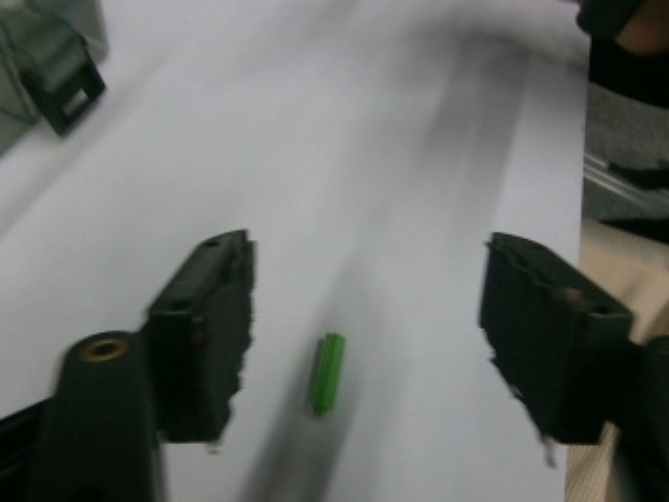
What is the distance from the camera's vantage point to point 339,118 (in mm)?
202

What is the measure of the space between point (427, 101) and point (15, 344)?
0.193 meters

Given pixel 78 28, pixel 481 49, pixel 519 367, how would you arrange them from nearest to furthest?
pixel 519 367
pixel 78 28
pixel 481 49

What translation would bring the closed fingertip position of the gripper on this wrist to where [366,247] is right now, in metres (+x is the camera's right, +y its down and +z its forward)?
(0.005, -0.009, 0.059)

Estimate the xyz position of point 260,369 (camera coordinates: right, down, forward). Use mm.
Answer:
(-23, 37, 141)

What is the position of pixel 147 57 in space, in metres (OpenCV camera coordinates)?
(-0.080, -0.083, 0.192)

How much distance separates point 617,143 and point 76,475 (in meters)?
1.611

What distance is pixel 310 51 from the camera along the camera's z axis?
8.62 inches

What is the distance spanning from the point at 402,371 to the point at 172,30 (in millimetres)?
178

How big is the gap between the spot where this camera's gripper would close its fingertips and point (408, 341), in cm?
5.4

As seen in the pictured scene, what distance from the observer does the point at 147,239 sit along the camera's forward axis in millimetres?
152

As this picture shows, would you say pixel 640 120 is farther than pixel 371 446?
Yes

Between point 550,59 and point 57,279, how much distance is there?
277 mm

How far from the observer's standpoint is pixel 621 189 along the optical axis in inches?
51.44

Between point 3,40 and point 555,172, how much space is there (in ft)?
0.737

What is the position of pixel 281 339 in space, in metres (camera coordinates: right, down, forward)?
(-0.017, 0.029, 0.147)

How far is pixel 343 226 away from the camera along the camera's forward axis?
17.4cm

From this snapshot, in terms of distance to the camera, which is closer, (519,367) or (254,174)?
(519,367)

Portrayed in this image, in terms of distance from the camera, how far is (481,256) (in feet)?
0.605

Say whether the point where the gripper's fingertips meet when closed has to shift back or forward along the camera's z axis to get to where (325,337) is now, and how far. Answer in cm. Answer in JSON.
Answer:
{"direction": "forward", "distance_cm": 3.3}

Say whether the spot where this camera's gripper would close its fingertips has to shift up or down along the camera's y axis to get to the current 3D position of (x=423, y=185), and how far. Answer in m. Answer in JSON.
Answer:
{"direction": "up", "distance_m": 0.036}

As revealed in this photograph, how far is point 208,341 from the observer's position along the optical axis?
7.0 centimetres

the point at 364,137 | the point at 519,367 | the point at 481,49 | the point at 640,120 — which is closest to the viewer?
the point at 519,367

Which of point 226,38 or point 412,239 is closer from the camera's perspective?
point 412,239

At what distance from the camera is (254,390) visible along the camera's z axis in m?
0.137

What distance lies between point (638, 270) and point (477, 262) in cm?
14.3

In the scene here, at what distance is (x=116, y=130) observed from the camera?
0.171 metres
